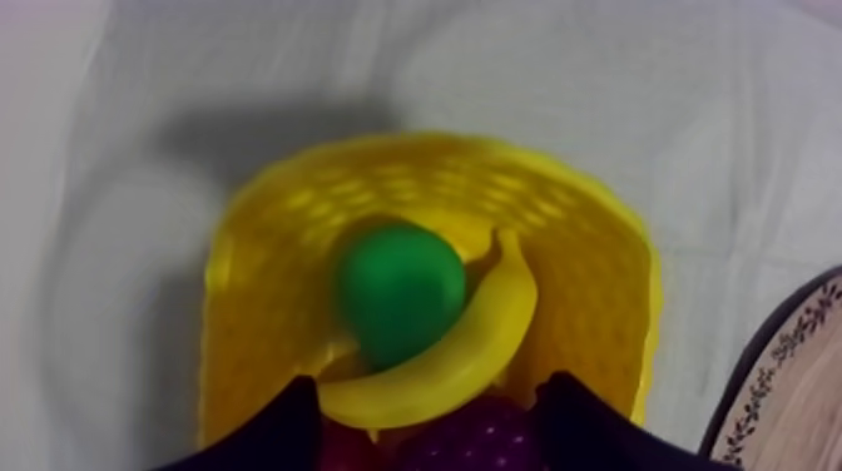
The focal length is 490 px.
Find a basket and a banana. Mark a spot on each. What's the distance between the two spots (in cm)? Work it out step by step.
Basket: at (471, 177), depth ≈ 22.0 cm
Banana: at (396, 397), depth ≈ 23.4 cm
Difference across the image ≈ 11.3 cm
Depth difference = 23.4 − 22.0 = 1.4 cm
Distance = √(difference across the image² + depth difference²) = √(11.3² + 1.4²) = 11.4 cm
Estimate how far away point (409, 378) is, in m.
0.236
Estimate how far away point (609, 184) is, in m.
0.295
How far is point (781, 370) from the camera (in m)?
0.273
